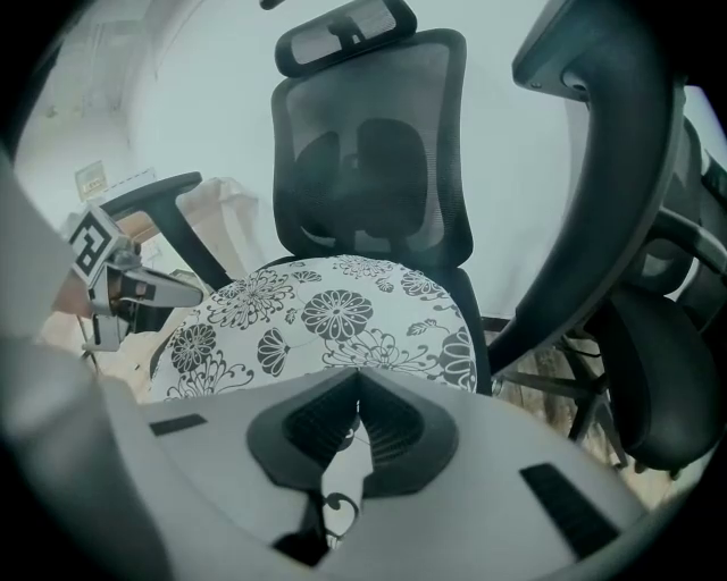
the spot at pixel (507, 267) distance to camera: 48.5 centimetres.
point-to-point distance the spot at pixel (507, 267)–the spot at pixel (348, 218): 54.6 centimetres.
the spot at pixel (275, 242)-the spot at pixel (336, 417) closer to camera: The spot at pixel (336, 417).
